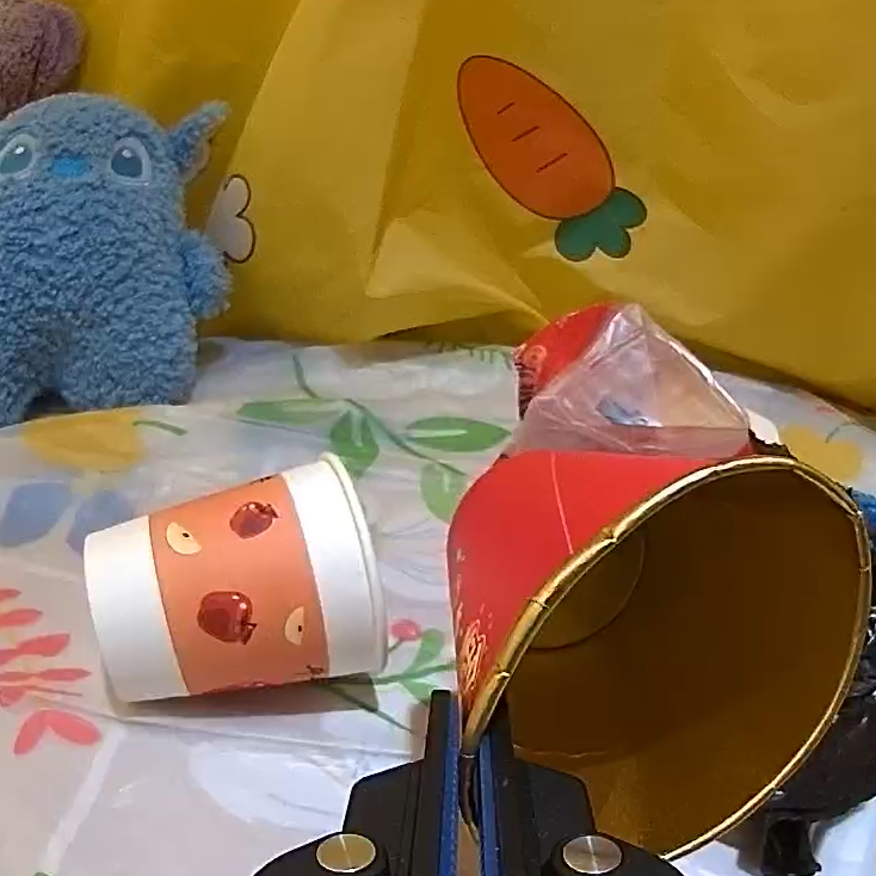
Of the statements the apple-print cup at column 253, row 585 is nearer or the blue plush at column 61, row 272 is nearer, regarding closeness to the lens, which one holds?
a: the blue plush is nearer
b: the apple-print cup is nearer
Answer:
b
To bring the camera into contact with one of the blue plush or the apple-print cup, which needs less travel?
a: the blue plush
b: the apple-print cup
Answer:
b
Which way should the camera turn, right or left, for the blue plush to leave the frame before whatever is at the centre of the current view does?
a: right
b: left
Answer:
a
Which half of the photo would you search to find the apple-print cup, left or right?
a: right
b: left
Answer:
b
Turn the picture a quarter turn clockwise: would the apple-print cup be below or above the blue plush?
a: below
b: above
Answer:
a
